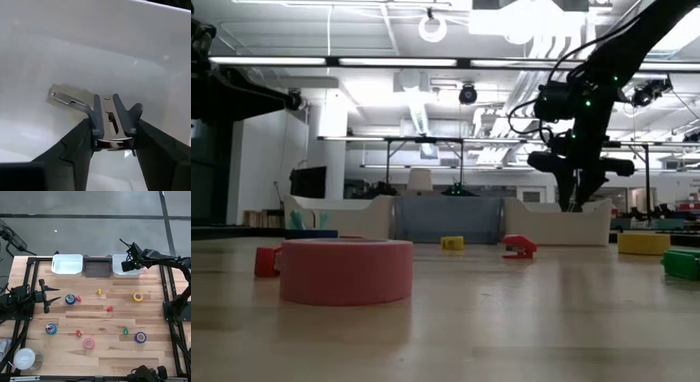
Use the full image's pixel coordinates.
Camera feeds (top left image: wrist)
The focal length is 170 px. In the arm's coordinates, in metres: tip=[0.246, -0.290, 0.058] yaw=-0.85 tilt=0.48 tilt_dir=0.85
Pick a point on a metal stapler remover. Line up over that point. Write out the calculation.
Metal stapler remover: at (108, 133)
Spot straight below the gripper: (115, 124)
Gap right in the picture ≈ -0.005 m
Gap up in the picture ≈ -0.005 m
Picture right, in the arm's axes = (cos(yaw), sin(yaw)) = (cos(-0.85), sin(-0.85)) = (0.660, -0.751)
Picture up, in the arm's axes = (-sin(yaw), cos(yaw)) = (0.751, 0.660)
Move = gap right × picture right + gap up × picture up = -0.005 × (0.660, -0.751) + (-0.005) × (0.751, 0.660) = (-0.007, 0.000) m
New position = tip + move = (0.246, -0.290) + (-0.007, 0.000) = (0.239, -0.290) m
Distance to move = √((-0.007)² + 0.000²) = 0.007 m
Lined up already (within 0.02 m)? 0.007 < 0.02, so yes
